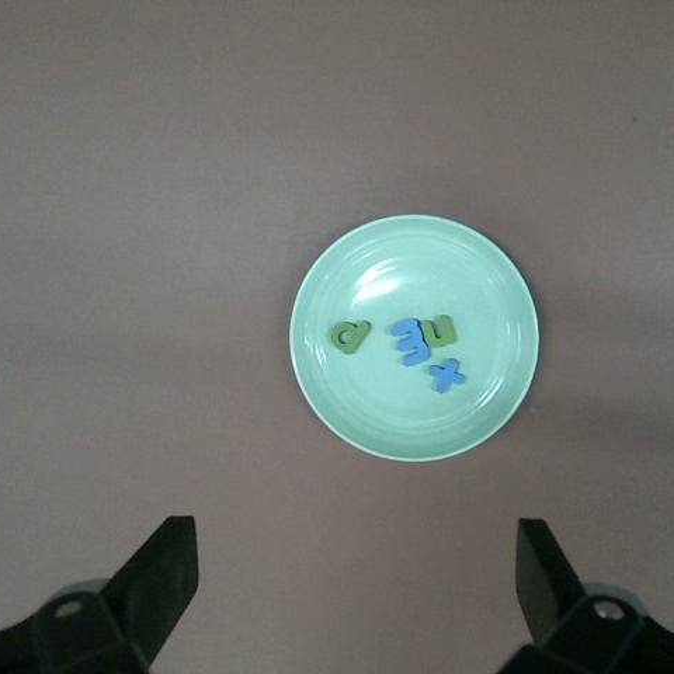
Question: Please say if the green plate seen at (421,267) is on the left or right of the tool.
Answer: The green plate seen at (421,267)? right.

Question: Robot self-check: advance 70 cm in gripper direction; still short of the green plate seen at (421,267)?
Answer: no

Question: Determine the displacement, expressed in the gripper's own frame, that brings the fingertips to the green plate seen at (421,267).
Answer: Move the gripper 3.6 cm right, 9.9 cm up and 29.6 cm forward.

